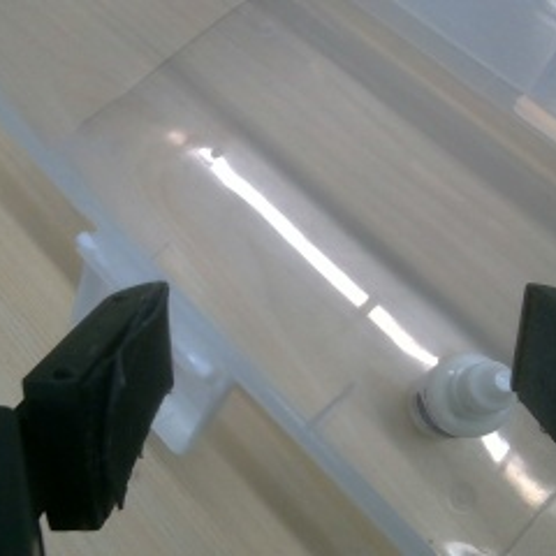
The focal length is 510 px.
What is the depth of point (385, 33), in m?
0.296
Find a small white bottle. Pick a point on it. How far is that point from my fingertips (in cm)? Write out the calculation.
Where the fingertips would meet: at (335, 307), depth ~ 11.2 cm
Small white bottle: at (462, 401), depth ~ 17.5 cm
Forward = object depth - fingertip depth = 17.5 - 11.2 = 6.3 cm
Right of the fingertips ~ 4.9 cm
Down from the fingertips ~ 3.7 cm
Distance = sqrt(forward**2 + right**2 + down**2) = sqrt(6.3**2 + 4.9**2 + 3.7**2) = 8.8 cm
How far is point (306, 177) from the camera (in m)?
0.270
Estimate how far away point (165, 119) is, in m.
0.285
